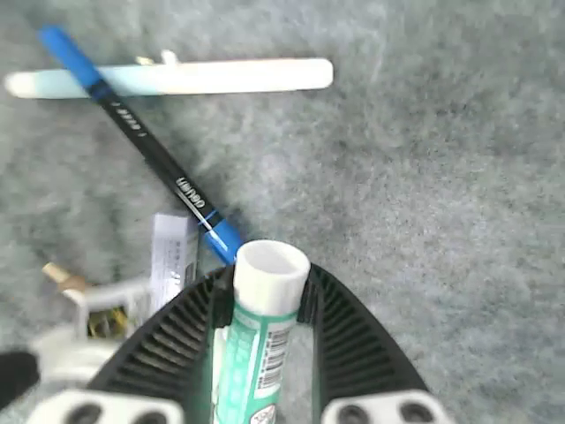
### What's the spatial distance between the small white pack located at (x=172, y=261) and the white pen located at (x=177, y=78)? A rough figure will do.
approx. 8 cm

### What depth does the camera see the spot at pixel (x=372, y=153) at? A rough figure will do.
approx. 17 cm

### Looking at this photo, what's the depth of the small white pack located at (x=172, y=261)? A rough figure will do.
approx. 19 cm

